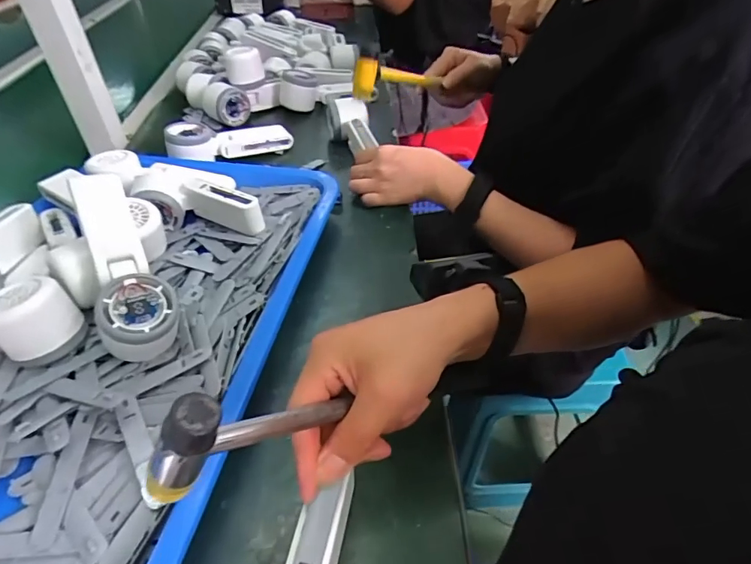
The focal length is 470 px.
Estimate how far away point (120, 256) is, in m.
0.370
